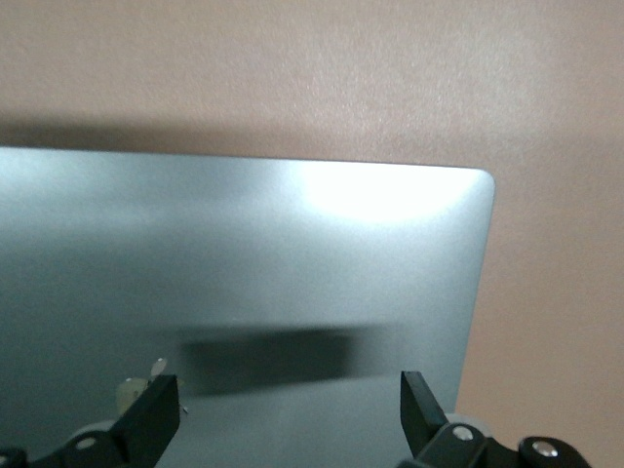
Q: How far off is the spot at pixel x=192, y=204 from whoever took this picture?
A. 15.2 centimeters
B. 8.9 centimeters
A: A. 15.2 centimeters
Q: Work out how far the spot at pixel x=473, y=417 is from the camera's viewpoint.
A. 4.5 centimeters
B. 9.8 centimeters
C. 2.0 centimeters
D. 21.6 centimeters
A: D. 21.6 centimeters
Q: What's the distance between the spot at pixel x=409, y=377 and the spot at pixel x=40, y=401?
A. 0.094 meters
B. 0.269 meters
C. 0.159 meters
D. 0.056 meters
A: C. 0.159 meters
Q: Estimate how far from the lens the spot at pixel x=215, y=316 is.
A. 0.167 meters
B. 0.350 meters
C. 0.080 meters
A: A. 0.167 meters
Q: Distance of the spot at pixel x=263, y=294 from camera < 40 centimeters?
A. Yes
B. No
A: A. Yes
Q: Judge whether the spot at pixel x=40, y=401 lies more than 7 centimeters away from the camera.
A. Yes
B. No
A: A. Yes
